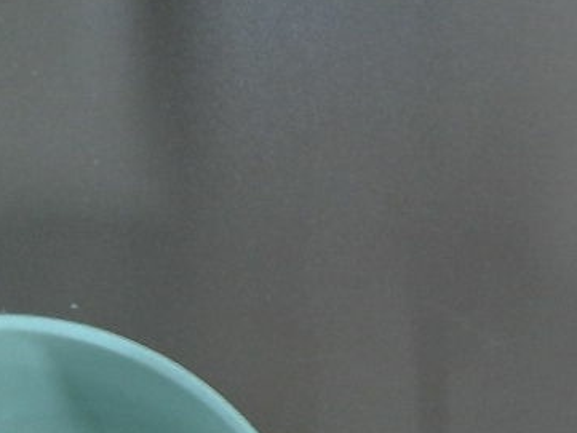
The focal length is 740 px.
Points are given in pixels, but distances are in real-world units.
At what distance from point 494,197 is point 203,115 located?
86mm

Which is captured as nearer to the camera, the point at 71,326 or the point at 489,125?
the point at 71,326

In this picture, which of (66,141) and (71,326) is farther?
(66,141)

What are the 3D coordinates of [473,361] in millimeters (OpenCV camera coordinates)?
(53, 41, 206)

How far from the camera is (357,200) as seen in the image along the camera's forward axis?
210 millimetres

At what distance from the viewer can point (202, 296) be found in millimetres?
207

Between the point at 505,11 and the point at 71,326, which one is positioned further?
the point at 505,11

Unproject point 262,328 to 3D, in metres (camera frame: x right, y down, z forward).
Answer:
(-0.007, 0.031, 0.206)

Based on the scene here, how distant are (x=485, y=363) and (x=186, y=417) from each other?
8.8 centimetres

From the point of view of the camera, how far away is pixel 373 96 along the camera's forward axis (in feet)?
0.697

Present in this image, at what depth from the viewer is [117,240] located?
208 millimetres

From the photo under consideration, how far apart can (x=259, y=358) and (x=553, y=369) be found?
3.31 inches

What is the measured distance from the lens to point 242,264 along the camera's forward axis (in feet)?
0.682

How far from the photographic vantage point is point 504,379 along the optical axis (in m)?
0.206

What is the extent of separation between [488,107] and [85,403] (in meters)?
0.137

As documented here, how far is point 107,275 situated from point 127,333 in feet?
0.055

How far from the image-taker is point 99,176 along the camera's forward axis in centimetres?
21.0

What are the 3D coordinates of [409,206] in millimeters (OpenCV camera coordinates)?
(35, -3, 210)

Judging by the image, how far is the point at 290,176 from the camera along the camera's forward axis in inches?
8.28

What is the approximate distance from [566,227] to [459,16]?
6.8 cm

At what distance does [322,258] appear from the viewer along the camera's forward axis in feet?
0.683
